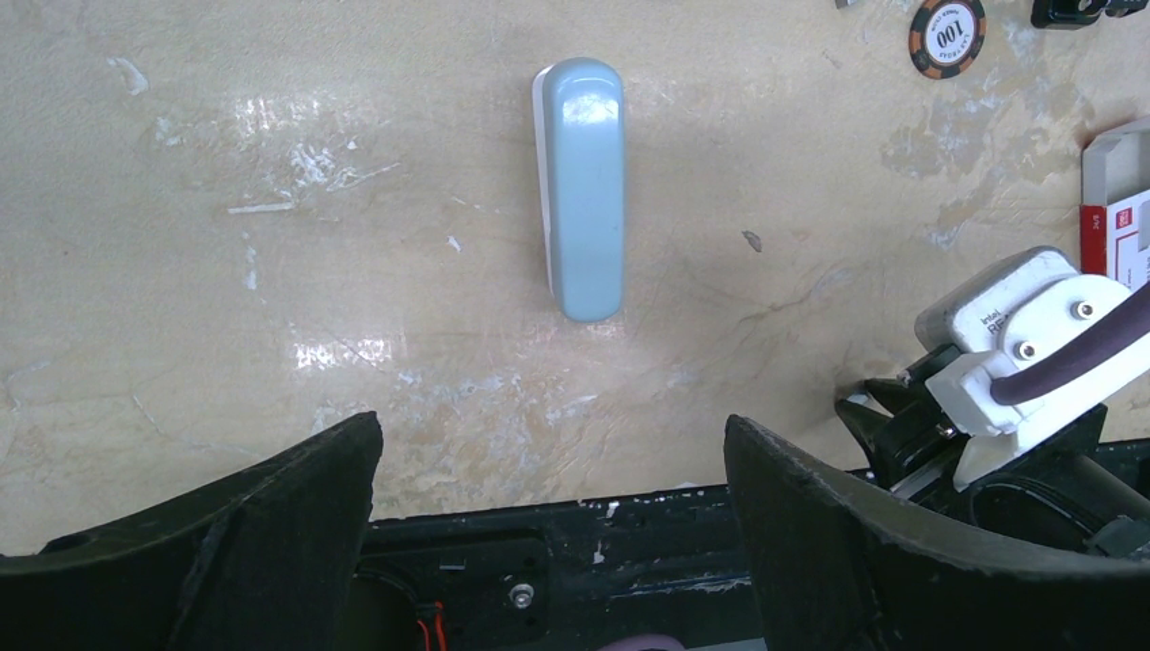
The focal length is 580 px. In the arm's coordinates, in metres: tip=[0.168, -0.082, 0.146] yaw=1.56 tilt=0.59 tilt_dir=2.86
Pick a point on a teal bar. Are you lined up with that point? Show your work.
Teal bar: pixel (583, 183)
Spot straight below the gripper: (512, 303)
Gap right in the picture ≈ 0.024 m
Gap up in the picture ≈ 0.057 m
Picture right, in the arm's axes = (cos(yaw), sin(yaw)) = (cos(1.56), sin(1.56)) = (0.011, 1.000)
Picture up, in the arm's axes = (-sin(yaw), cos(yaw)) = (-1.000, 0.011)
Move = gap right · picture right + gap up · picture up = 0.024 · (0.011, 1.000) + 0.057 · (-1.000, 0.011) = (-0.057, 0.025) m
Goal = tip + move = (0.168, -0.082) + (-0.057, 0.025) = (0.111, -0.057) m
Length of the move = √((-0.057)² + 0.025²) = 0.062 m
Lined up (within 0.02 m)? 0.062 ≥ 0.02, so no
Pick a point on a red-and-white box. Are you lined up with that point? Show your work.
Red-and-white box: pixel (1120, 202)
Spot straight below the gripper: (512, 303)
Gap right in the picture ≈ 0.328 m
Gap up in the picture ≈ 0.050 m
Picture right, in the arm's axes = (cos(yaw), sin(yaw)) = (cos(1.56), sin(1.56)) = (0.011, 1.000)
Picture up, in the arm's axes = (-sin(yaw), cos(yaw)) = (-1.000, 0.011)
Move = gap right · picture right + gap up · picture up = 0.328 · (0.011, 1.000) + 0.050 · (-1.000, 0.011) = (-0.046, 0.329) m
Goal = tip + move = (0.168, -0.082) + (-0.046, 0.329) = (0.122, 0.247) m
Length of the move = √((-0.046)² + 0.329²) = 0.332 m
Lined up (within 0.02 m)? 0.332 ≥ 0.02, so no
